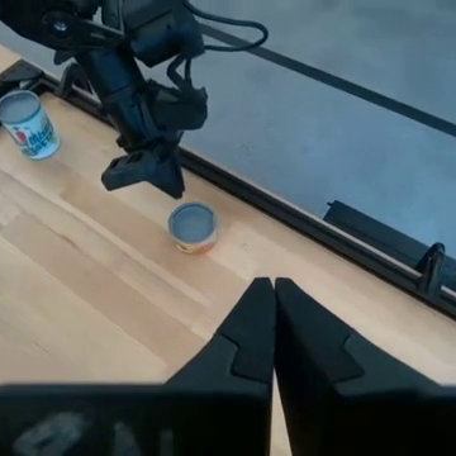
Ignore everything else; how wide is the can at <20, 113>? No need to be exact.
It measures about 6 centimetres.
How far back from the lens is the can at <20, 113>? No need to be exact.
It's roughly 60 centimetres from the lens.
